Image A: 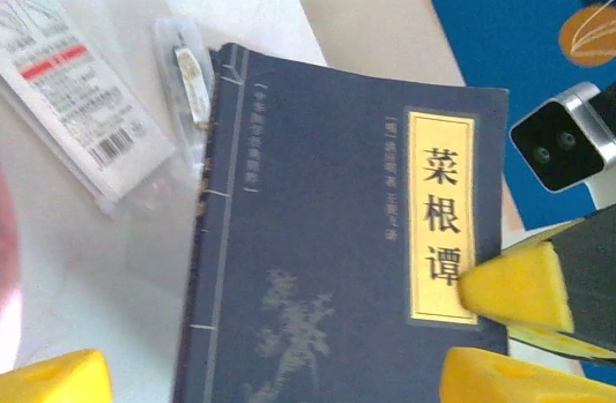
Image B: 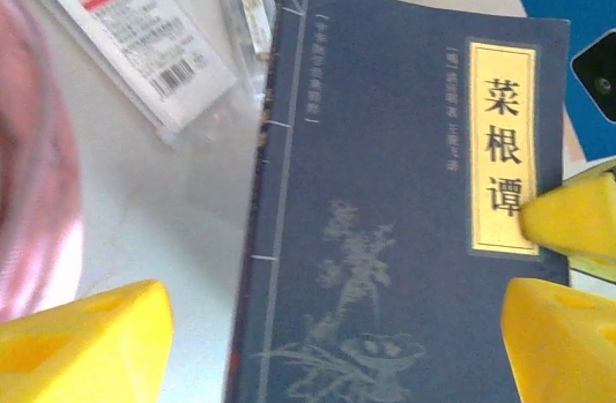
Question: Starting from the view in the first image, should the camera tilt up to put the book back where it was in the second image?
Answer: no

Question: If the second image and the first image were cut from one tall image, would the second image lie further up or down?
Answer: down

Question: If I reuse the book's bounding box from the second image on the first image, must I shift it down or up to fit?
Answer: down

